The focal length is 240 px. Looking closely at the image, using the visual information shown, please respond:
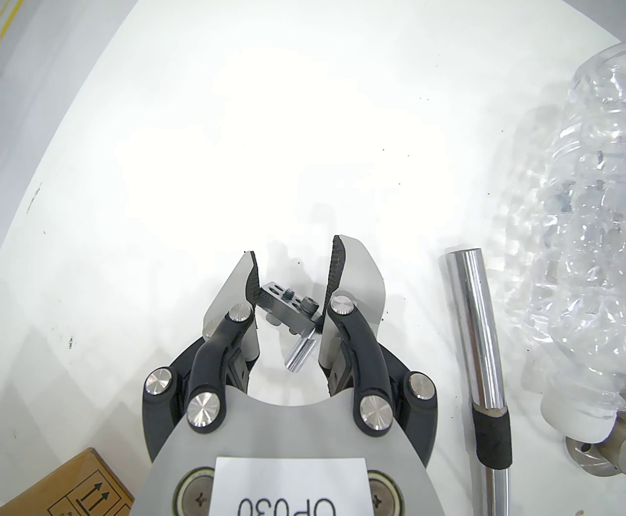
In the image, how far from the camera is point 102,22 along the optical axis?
1.018m

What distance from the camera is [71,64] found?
1.052 m

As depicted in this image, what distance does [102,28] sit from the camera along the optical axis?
1.016 m

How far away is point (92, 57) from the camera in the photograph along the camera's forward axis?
3.349 ft
